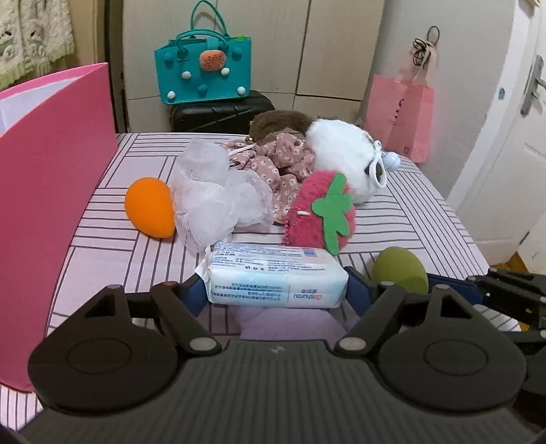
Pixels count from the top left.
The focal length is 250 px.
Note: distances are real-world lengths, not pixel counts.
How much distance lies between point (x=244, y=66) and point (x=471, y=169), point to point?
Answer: 30.3 inches
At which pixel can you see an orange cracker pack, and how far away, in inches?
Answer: No orange cracker pack visible
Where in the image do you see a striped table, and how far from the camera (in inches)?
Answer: (x=409, y=218), 9.5 inches
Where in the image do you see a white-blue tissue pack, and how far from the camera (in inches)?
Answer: (x=277, y=276), 4.9 inches
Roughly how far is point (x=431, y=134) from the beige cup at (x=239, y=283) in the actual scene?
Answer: Not in the image
